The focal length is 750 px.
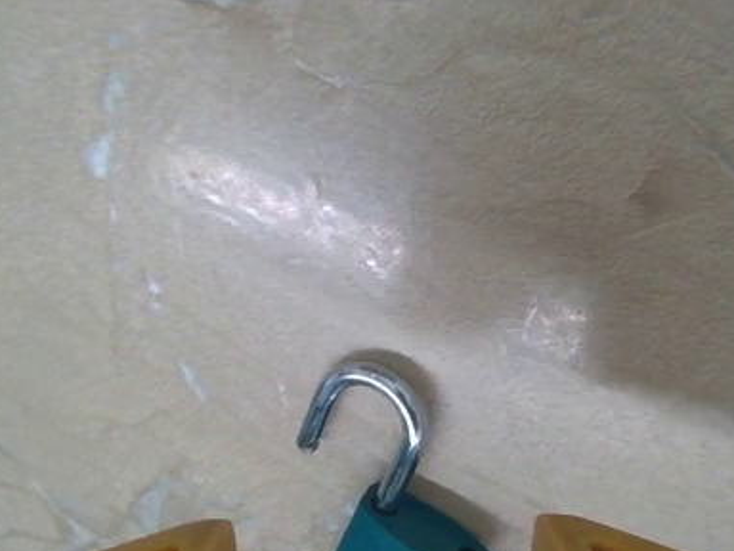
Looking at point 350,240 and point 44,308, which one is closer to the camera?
point 350,240

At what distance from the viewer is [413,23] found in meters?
0.10

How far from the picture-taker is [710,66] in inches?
3.55

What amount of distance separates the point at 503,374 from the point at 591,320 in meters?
0.02

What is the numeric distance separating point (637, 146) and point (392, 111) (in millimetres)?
34

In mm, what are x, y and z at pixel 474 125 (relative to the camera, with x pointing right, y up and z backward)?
(15, 21, -103)

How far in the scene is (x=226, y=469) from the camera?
0.486ft

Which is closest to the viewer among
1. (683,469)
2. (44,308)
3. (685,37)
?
(685,37)

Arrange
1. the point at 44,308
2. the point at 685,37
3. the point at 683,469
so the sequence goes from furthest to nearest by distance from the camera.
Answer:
the point at 44,308 > the point at 683,469 > the point at 685,37

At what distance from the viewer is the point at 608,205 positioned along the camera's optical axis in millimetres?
101

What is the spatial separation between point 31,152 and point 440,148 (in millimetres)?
75

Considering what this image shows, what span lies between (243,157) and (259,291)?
0.02 m

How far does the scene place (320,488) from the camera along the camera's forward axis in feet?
0.46

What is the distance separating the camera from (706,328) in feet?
0.34

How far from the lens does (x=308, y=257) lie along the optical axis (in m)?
0.12

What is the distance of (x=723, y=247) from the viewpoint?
98 millimetres

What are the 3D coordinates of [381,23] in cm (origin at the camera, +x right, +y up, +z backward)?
(0.2, 3.4, -10.3)

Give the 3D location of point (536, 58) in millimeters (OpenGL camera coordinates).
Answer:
(22, 28, -97)

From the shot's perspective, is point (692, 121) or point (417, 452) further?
point (417, 452)

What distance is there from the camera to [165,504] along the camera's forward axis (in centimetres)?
15.9

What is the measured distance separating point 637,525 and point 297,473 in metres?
0.06

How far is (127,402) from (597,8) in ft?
0.37
